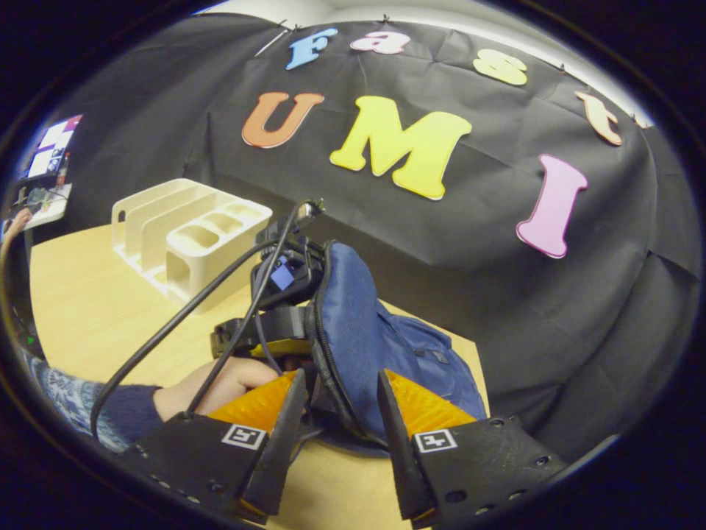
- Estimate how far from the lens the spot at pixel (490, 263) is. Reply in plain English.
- Measured from the camera, the spot at pixel (490, 263) is 58.7 cm away.
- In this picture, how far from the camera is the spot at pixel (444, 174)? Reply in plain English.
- Seen from the camera, the spot at pixel (444, 174) lies at a depth of 59.4 cm.
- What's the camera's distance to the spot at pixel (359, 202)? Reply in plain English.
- In camera coordinates, the spot at pixel (359, 202) has a depth of 70.4 cm.
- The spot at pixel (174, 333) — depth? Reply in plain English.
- Seen from the camera, the spot at pixel (174, 333) lies at a depth of 31.2 cm.
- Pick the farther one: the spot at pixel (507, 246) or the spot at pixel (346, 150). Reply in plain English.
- Of the pair the spot at pixel (507, 246) and the spot at pixel (346, 150), the one farther out is the spot at pixel (346, 150).
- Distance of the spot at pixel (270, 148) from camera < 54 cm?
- No.
